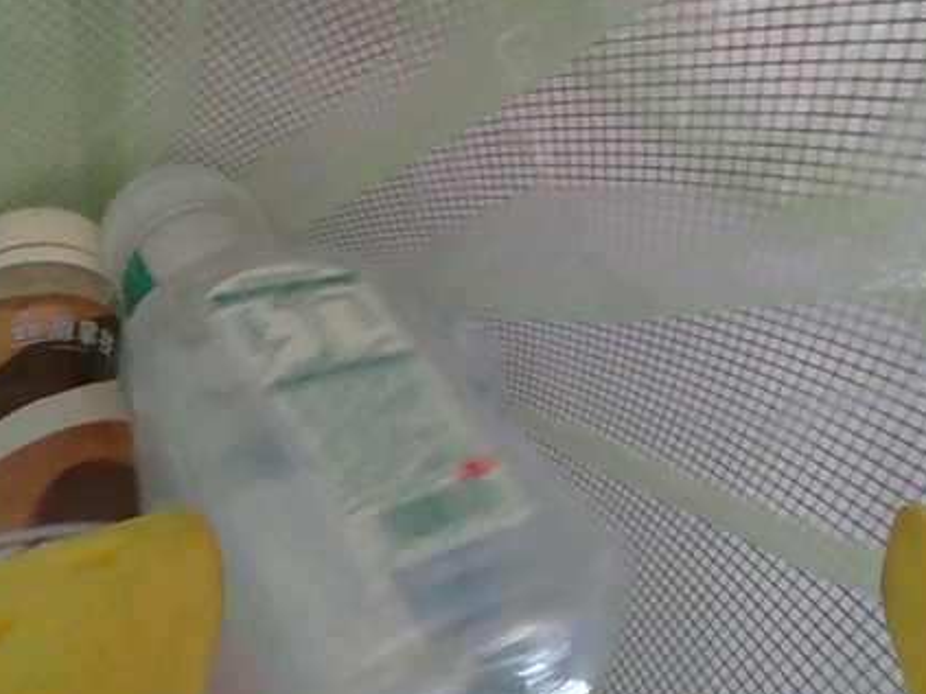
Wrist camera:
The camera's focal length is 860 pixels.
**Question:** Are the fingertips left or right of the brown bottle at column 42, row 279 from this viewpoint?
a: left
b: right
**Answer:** b

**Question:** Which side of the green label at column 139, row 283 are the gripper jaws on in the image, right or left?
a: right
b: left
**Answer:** a

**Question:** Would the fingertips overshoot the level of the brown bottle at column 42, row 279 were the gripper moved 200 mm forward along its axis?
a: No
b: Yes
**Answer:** b

